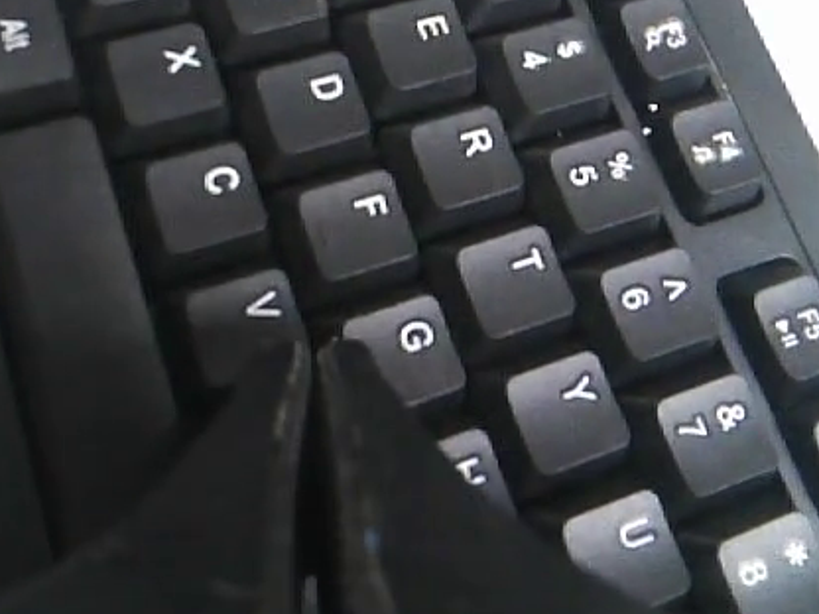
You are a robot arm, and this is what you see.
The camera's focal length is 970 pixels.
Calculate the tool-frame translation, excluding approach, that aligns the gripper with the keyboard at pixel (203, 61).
0.015 m to the left, then 0.042 m up
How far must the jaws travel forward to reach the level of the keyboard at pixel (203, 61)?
Approximately 0.036 m
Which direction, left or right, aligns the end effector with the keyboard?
Left
